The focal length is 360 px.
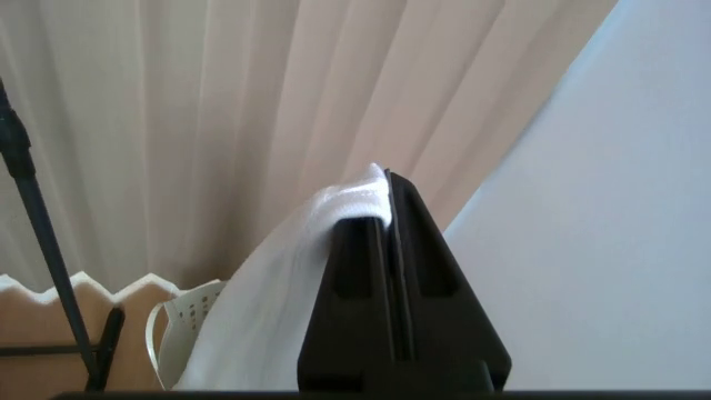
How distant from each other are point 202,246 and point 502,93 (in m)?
0.91

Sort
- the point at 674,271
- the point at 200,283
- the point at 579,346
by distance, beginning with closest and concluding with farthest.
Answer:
the point at 674,271 < the point at 579,346 < the point at 200,283

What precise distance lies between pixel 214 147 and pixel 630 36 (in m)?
0.89

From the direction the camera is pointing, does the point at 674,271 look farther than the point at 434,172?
No

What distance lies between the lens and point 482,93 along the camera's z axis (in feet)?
2.67

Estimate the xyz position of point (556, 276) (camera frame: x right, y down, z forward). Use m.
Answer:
(0.441, 0.167, 0.800)

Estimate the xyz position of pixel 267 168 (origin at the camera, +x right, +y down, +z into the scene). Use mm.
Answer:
(-216, -78, 880)

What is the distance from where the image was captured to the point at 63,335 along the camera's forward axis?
1.02 m

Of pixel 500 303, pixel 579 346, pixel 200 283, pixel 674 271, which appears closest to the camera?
pixel 674 271

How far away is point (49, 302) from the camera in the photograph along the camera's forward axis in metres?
1.07

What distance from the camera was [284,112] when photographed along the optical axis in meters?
0.77

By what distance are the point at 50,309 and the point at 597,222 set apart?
1456 mm

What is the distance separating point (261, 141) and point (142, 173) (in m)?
0.33

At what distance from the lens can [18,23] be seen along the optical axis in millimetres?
596

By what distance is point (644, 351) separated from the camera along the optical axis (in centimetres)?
62.8

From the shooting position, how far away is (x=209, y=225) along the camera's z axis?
1013mm

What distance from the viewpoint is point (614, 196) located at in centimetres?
70.0

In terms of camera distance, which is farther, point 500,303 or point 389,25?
point 500,303

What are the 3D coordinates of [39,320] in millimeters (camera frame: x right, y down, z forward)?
(-913, 345, 1028)

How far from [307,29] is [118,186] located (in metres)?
0.60

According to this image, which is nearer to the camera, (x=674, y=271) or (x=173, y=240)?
(x=674, y=271)

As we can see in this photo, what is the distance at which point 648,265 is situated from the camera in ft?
2.09

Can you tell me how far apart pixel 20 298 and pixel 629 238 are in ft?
5.11
